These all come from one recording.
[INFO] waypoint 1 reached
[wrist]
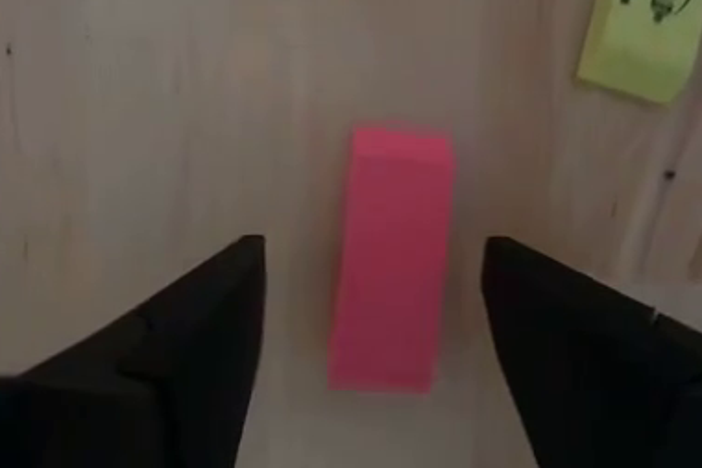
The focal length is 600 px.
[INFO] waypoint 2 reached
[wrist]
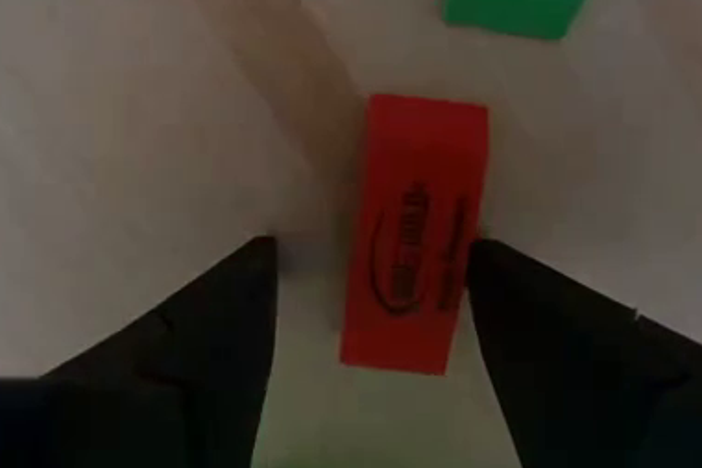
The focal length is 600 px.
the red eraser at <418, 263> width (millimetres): 19
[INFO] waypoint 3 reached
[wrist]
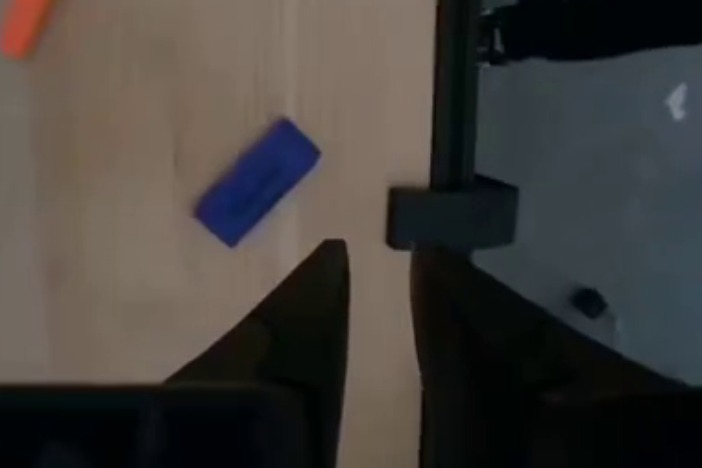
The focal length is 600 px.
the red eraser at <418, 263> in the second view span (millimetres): 48
